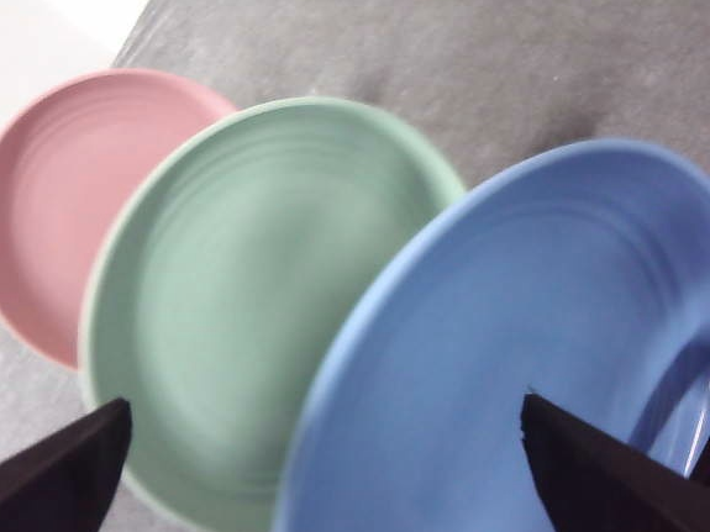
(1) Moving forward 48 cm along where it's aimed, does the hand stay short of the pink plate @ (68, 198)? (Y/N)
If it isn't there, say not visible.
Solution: N
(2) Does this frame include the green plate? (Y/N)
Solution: Y
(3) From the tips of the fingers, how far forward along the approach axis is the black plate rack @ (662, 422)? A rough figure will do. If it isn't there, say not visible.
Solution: not visible
